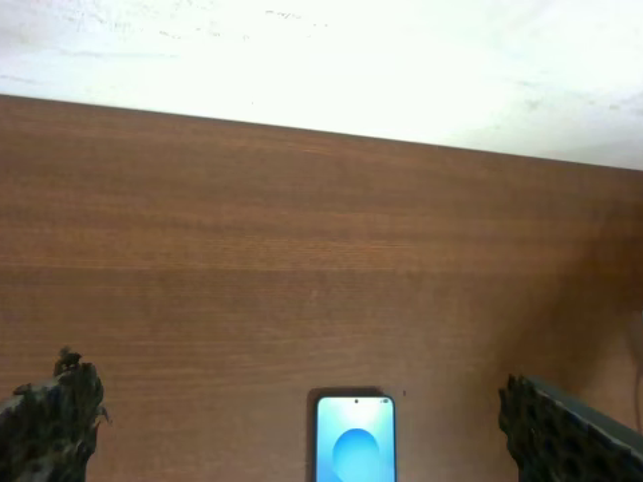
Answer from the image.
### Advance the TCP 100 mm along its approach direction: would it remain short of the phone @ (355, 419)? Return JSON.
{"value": true}

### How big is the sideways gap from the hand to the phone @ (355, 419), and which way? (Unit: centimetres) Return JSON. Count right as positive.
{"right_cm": 4.0}

